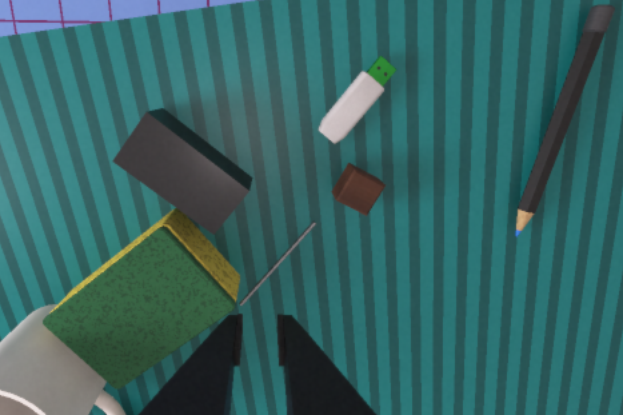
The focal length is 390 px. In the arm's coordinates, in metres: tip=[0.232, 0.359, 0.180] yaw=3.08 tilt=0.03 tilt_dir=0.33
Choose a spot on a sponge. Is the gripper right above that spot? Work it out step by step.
Sponge: at (146, 300)
Spot straight below the gripper: (266, 208)
Offset right in the image: about -0.069 m
Offset up in the image: about -0.046 m
Image right, in the arm's axes = (cos(yaw), sin(yaw)) = (cos(3.08), sin(3.08)) = (-0.998, 0.062)
Image up, in the arm's axes = (-sin(yaw), cos(yaw)) = (-0.062, -0.998)
Move = offset right * image right + offset up * image up = -0.069 * (-0.998, 0.062) + (-0.046) * (-0.062, -0.998) = (0.072, 0.042) m
Goal = tip + move = (0.232, 0.359) + (0.072, 0.042) = (0.304, 0.401) m
Distance to move = sqrt(0.072^2 + 0.042^2) = 0.083 m
Lined up (within 0.02 m)? 0.083 >= 0.02, so no
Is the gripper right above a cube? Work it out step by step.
Cube: at (358, 188)
Spot straight below the gripper: (266, 208)
Offset right in the image: about 0.053 m
Offset up in the image: about 0.020 m
Image right, in the arm's axes = (cos(yaw), sin(yaw)) = (cos(3.08), sin(3.08)) = (-0.998, 0.062)
Image up, in the arm's axes = (-sin(yaw), cos(yaw)) = (-0.062, -0.998)
Move = offset right * image right + offset up * image up = 0.053 * (-0.998, 0.062) + 0.020 * (-0.062, -0.998) = (-0.054, -0.017) m
Goal = tip + move = (0.232, 0.359) + (-0.054, -0.017) = (0.178, 0.342) m
Distance to move = sqrt((-0.054)^2 + (-0.017)^2) = 0.057 m
Lined up (within 0.02 m)? 0.057 >= 0.02, so no
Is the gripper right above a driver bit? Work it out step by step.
Driver bit: at (276, 264)
Spot straight below the gripper: (266, 208)
Offset right in the image: about 0.007 m
Offset up in the image: about -0.039 m
Image right, in the arm's axes = (cos(yaw), sin(yaw)) = (cos(3.08), sin(3.08)) = (-0.998, 0.062)
Image up, in the arm's axes = (-sin(yaw), cos(yaw)) = (-0.062, -0.998)
Move = offset right * image right + offset up * image up = 0.007 * (-0.998, 0.062) + (-0.039) * (-0.062, -0.998) = (-0.005, 0.039) m
Goal = tip + move = (0.232, 0.359) + (-0.005, 0.039) = (0.227, 0.398) m
Distance to move = sqrt((-0.005)^2 + 0.039^2) = 0.039 m
Lined up (within 0.02 m)? 0.039 >= 0.02, so no
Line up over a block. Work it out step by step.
Block: at (183, 170)
Spot straight below the gripper: (266, 208)
Offset right in the image: about -0.046 m
Offset up in the image: about 0.031 m
Image right, in the arm's axes = (cos(yaw), sin(yaw)) = (cos(3.08), sin(3.08)) = (-0.998, 0.062)
Image up, in the arm's axes = (-sin(yaw), cos(yaw)) = (-0.062, -0.998)
Move = offset right * image right + offset up * image up = -0.046 * (-0.998, 0.062) + 0.031 * (-0.062, -0.998) = (0.044, -0.034) m
Goal = tip + move = (0.232, 0.359) + (0.044, -0.034) = (0.276, 0.325) m
Distance to move = sqrt(0.044^2 + (-0.034)^2) = 0.056 m
Lined up before the move (within 0.02 m)? 0.056 >= 0.02, so no
